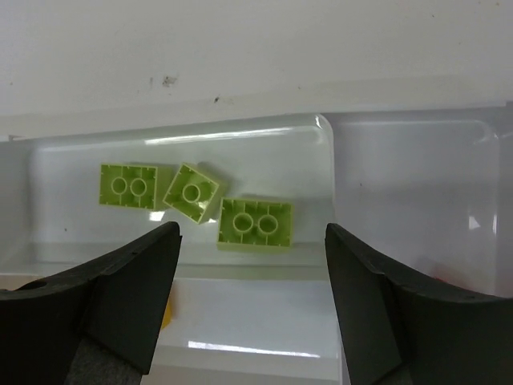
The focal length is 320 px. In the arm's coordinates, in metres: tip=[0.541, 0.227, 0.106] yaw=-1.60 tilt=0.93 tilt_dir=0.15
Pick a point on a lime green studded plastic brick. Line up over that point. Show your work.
Lime green studded plastic brick: at (252, 224)
Spot straight below the gripper: (275, 222)
Error right in the picture ≈ -0.015 m
Error up in the picture ≈ -0.001 m
Picture right, in the arm's axes = (cos(yaw), sin(yaw)) = (cos(-1.60), sin(-1.60)) = (-0.029, -1.000)
Picture up, in the arm's axes = (-sin(yaw), cos(yaw)) = (1.000, -0.029)
Move = error right × picture right + error up × picture up = -0.015 × (-0.029, -1.000) + (-0.001) × (1.000, -0.029) = (-0.001, 0.015) m
Target = tip + move = (0.541, 0.227) + (-0.001, 0.015) = (0.540, 0.242) m
Distance to move = √((-0.001)² + 0.015²) = 0.015 m
Lined up to begin with (within 0.02 m)? 0.015 < 0.02, so yes
